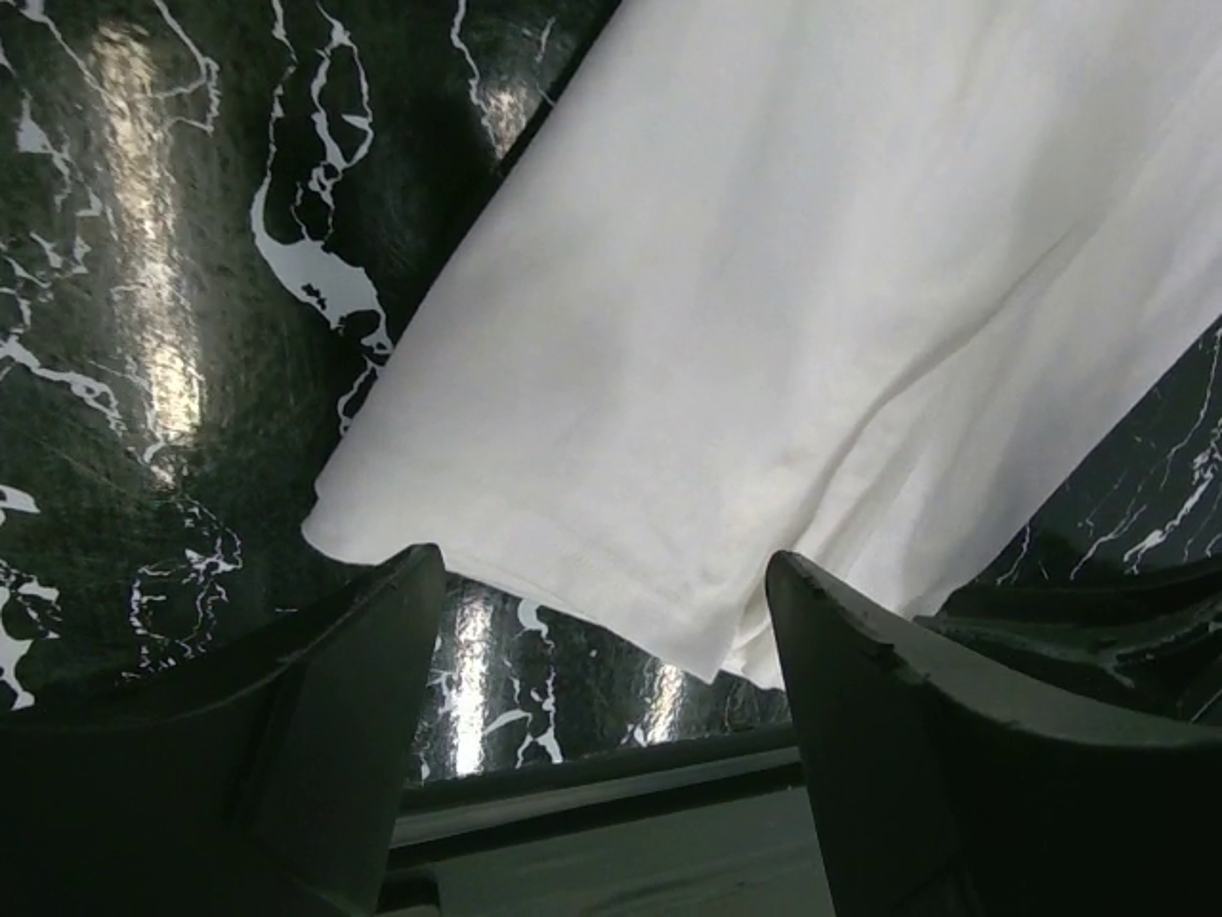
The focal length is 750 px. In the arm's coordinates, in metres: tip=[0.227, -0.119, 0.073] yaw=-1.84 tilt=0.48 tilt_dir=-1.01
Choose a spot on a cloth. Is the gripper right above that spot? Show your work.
Cloth: pixel (829, 272)
Spot straight below the gripper: (528, 425)
Offset right in the image ≈ 0.087 m
Offset up in the image ≈ 0.037 m
Image right, in the arm's axes = (cos(yaw), sin(yaw)) = (cos(-1.84), sin(-1.84)) = (-0.266, -0.964)
Image up, in the arm's axes = (-sin(yaw), cos(yaw)) = (0.964, -0.266)
Move = offset right * image right + offset up * image up = 0.087 * (-0.266, -0.964) + 0.037 * (0.964, -0.266) = (0.013, -0.094) m
New position = tip + move = (0.227, -0.119) + (0.013, -0.094) = (0.240, -0.213) m
Distance to move = sqrt(0.013^2 + (-0.094)^2) = 0.095 m
Lined up (within 0.02 m)? 0.095 >= 0.02, so no
